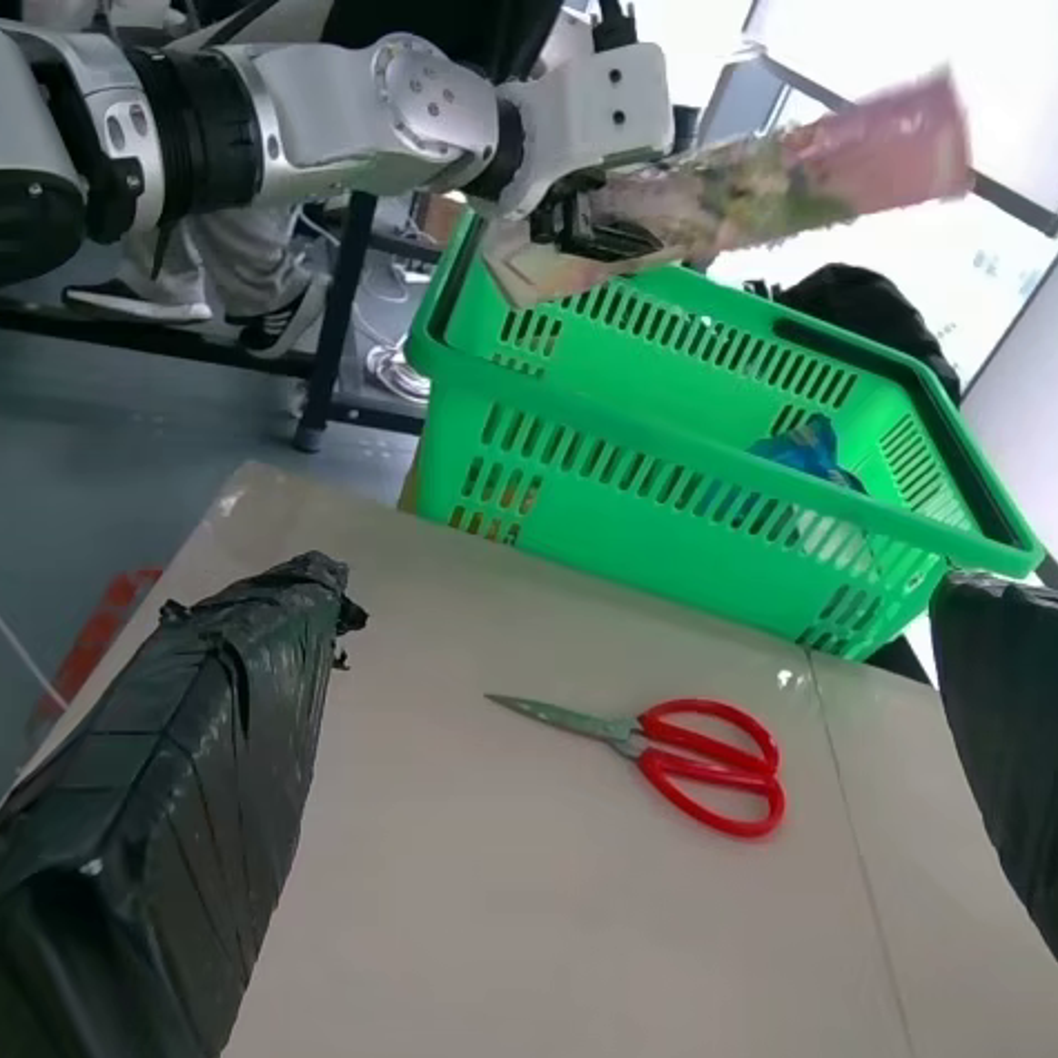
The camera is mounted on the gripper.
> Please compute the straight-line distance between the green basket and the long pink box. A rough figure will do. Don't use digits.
one hundred sixty-one millimetres
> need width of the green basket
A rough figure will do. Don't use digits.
three hundred seventy-two millimetres
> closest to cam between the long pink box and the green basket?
the long pink box
